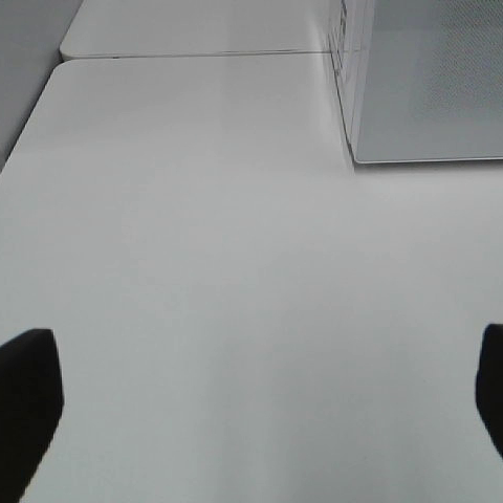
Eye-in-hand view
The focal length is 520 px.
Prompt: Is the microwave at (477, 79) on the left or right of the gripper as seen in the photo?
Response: Right.

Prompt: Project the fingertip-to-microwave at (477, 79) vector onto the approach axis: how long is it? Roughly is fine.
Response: 347 mm.

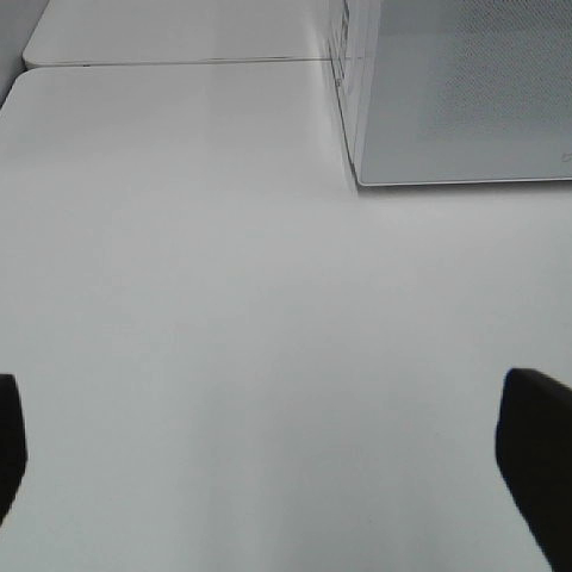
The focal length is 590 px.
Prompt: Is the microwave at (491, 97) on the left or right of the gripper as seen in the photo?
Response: Right.

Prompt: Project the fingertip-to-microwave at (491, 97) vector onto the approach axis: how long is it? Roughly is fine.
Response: 349 mm.

